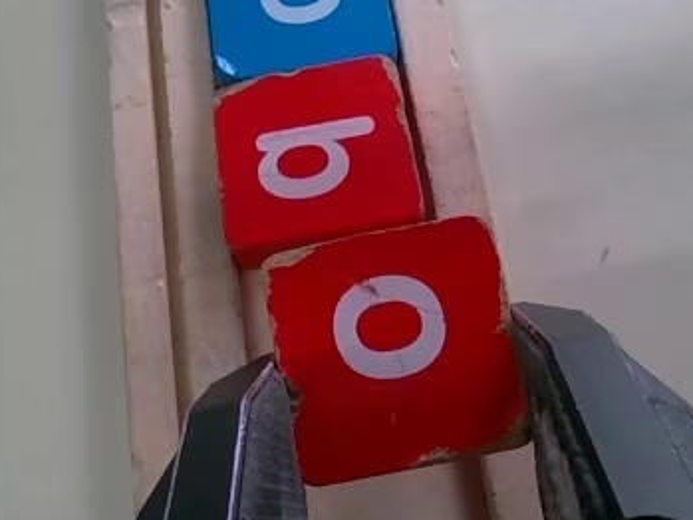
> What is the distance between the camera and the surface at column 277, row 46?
I'd say 13.2 cm.
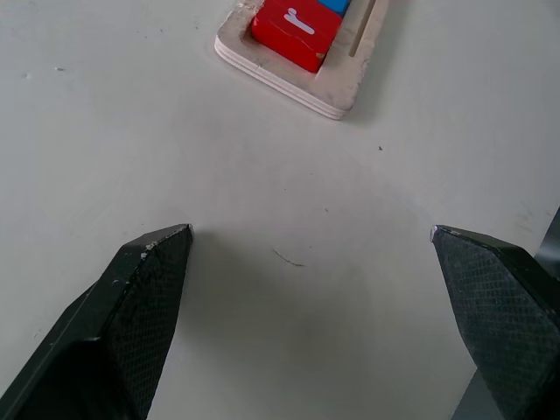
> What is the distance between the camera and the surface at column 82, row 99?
I'd say 10.6 cm.
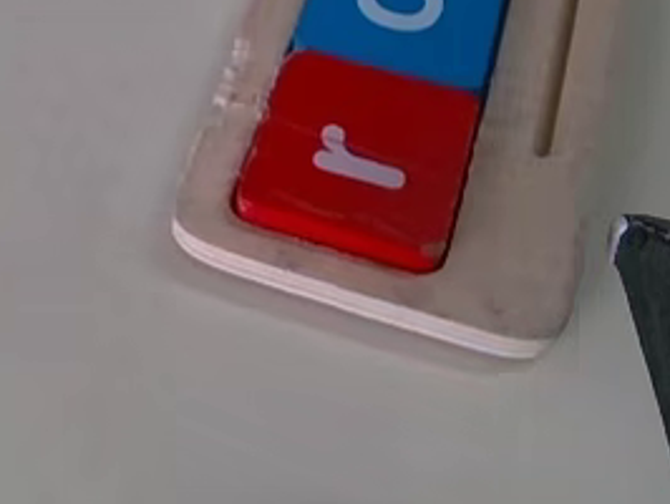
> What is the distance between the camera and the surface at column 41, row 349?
I'd say 13.9 cm.
